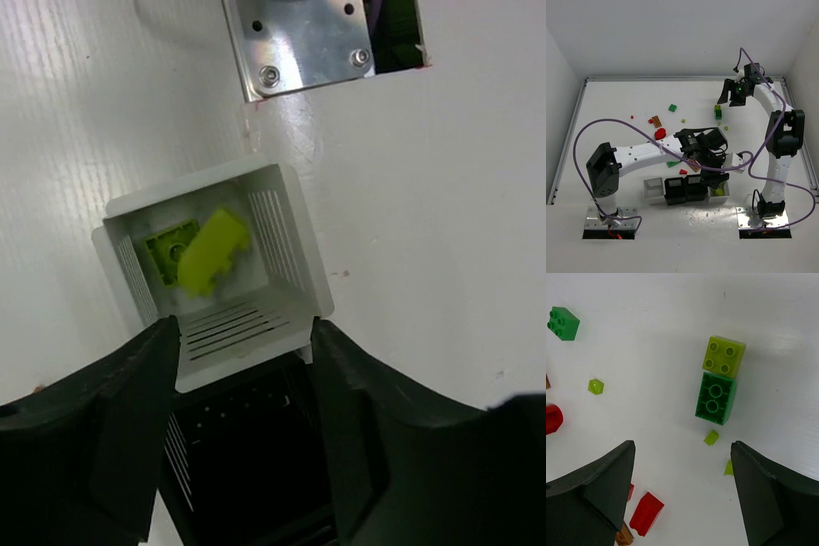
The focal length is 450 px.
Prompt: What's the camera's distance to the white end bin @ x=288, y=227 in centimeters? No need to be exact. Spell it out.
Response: twenty centimetres

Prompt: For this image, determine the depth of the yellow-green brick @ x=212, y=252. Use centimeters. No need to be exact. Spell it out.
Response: twenty-seven centimetres

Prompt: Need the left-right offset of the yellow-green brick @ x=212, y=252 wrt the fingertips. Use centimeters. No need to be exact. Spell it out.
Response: two centimetres left

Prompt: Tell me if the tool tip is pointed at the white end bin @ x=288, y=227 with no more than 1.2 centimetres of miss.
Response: no

